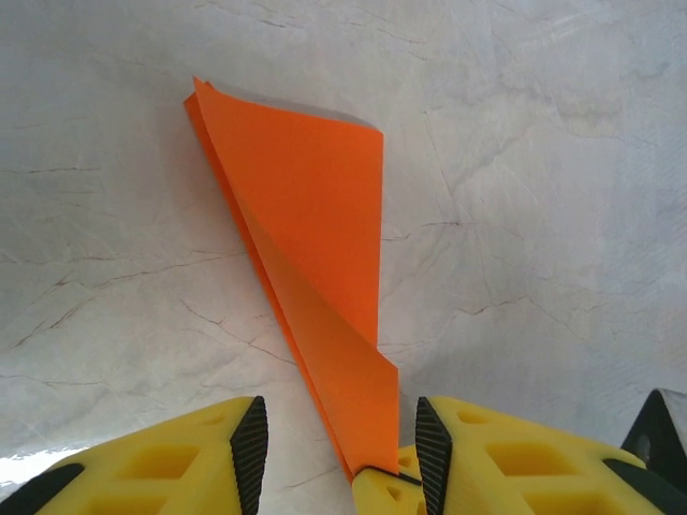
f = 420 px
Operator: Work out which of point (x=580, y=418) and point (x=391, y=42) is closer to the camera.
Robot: Point (x=391, y=42).
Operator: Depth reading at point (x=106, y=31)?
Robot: 120 mm.
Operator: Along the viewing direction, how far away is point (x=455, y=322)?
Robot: 224 mm.
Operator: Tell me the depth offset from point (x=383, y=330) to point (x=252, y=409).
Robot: -112 mm.
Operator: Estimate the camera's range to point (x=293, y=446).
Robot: 172 mm.
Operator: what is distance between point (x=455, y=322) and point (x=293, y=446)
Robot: 105 mm.
